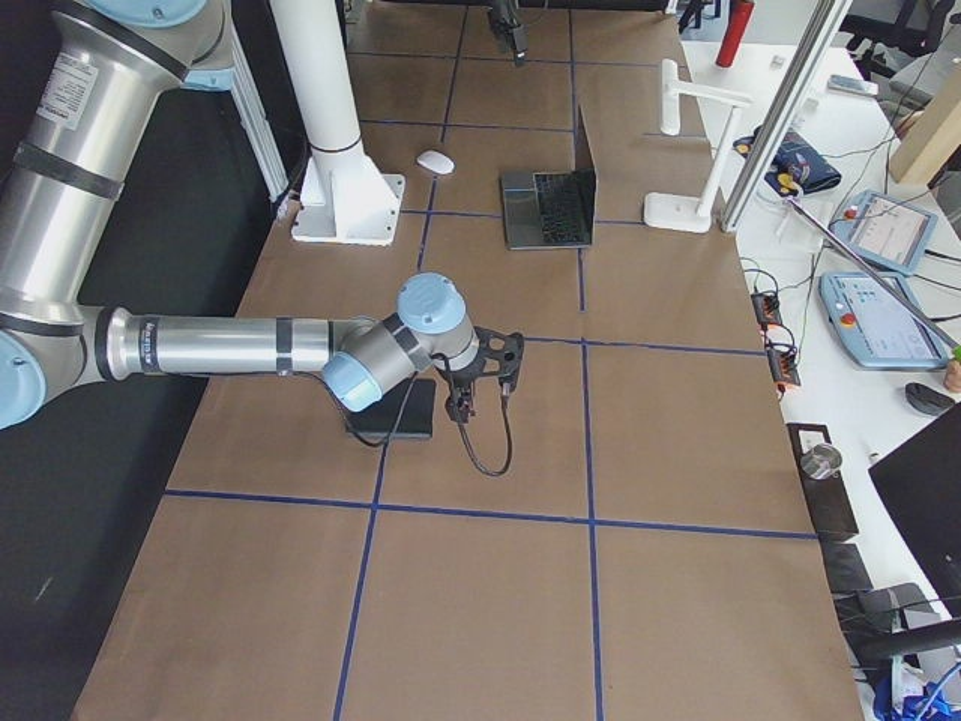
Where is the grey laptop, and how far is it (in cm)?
(557, 208), 149.5 cm
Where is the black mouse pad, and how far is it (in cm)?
(416, 416), 112.7 cm
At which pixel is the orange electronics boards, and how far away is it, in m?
(783, 359), 1.289 m
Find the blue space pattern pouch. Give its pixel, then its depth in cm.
(796, 167), 171.9 cm
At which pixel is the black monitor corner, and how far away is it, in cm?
(919, 481), 89.9 cm
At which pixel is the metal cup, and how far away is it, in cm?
(823, 460), 109.2 cm
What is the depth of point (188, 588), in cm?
94.4
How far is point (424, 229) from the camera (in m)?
1.45
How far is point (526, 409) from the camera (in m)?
1.14
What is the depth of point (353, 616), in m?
0.92
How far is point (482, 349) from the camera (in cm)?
78.2
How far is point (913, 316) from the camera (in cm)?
136.9
